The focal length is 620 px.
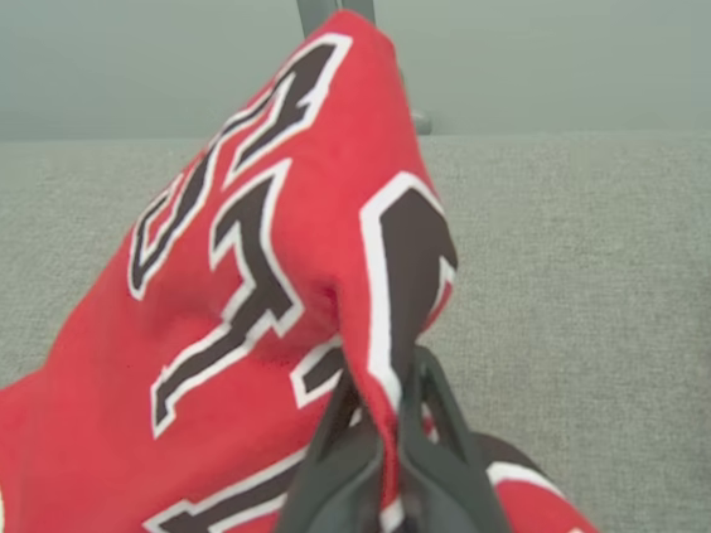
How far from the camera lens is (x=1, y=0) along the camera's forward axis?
25.53 inches

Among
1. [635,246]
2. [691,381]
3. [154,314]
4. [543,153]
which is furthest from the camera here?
[543,153]

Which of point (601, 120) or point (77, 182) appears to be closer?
point (77, 182)

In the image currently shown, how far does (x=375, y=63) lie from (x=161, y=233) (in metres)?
0.06

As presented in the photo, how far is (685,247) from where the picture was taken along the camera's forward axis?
0.906ft

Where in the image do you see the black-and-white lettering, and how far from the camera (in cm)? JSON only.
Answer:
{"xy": [230, 242], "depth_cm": 10.7}

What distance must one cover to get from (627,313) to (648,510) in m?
0.08

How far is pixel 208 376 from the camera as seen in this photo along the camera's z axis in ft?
0.40

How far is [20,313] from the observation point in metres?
0.28

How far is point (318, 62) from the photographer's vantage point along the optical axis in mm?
113

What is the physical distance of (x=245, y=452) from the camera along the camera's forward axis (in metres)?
0.11

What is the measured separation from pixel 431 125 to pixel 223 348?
619 mm

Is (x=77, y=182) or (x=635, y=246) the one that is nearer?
(x=635, y=246)

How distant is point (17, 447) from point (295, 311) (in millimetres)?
119

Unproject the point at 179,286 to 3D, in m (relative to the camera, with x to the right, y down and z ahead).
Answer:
(-0.035, 0.004, 0.123)

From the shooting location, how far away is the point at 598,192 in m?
0.31

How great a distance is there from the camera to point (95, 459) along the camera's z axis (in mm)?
142

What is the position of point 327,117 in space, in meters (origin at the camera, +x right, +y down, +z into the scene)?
(-0.005, -0.024, 0.105)
